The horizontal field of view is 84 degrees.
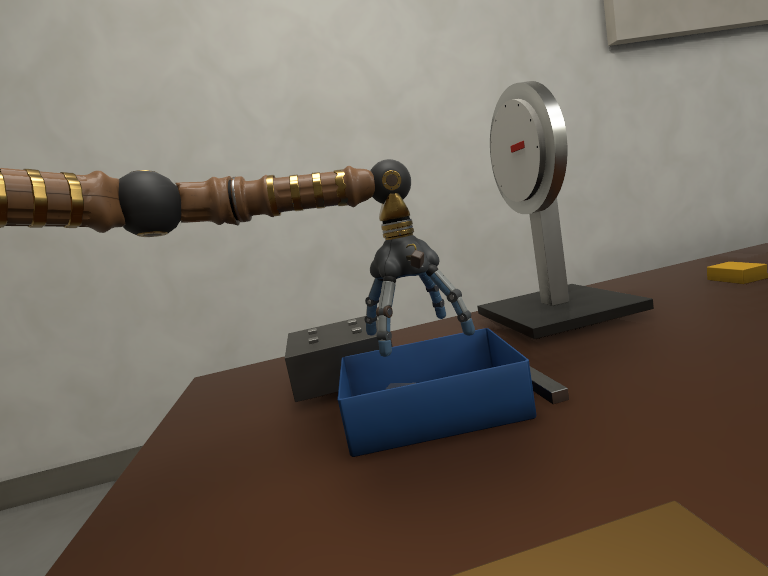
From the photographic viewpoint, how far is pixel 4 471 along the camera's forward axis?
2644 millimetres

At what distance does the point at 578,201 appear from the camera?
10.298 ft

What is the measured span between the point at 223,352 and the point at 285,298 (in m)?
0.532

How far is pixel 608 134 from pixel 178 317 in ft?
10.630

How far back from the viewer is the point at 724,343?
3.015 ft

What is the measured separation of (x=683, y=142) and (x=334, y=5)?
271.7 cm

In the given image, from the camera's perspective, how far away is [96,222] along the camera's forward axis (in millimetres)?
640

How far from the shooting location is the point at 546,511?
0.539 meters

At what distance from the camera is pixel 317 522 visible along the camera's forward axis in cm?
60.0

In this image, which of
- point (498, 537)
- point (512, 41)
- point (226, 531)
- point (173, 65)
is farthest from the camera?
point (512, 41)

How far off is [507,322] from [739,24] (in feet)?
11.546

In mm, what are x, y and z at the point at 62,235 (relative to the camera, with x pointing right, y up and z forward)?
(-1910, 312, 2545)

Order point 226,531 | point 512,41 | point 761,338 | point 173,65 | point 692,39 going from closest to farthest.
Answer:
point 226,531, point 761,338, point 173,65, point 512,41, point 692,39

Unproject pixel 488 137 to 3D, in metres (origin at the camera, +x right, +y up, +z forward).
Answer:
(0.720, 1.038, 2.954)

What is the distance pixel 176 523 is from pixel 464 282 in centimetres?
258.5

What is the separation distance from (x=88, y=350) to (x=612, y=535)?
310.0 cm

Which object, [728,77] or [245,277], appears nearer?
[245,277]

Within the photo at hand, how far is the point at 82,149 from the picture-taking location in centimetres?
251.0

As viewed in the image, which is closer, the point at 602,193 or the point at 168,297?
the point at 168,297

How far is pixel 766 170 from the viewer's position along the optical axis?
3.409 meters

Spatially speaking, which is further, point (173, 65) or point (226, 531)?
point (173, 65)

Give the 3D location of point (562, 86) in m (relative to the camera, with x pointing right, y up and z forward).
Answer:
(1.253, 1.415, 3.008)

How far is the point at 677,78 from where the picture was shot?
10.386 ft
